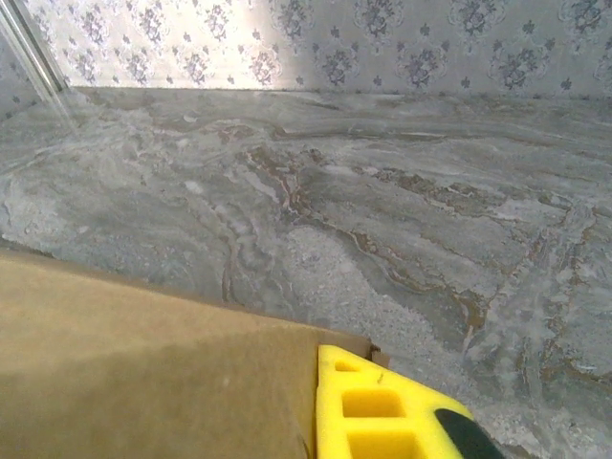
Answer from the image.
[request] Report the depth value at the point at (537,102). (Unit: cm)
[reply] 45.8 cm
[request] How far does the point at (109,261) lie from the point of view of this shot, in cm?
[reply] 32.5 cm
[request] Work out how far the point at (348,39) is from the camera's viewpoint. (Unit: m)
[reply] 0.499 m
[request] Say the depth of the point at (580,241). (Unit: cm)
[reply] 28.4 cm
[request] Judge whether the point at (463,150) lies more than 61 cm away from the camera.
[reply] Nope
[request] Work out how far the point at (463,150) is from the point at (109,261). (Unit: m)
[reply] 0.364 m
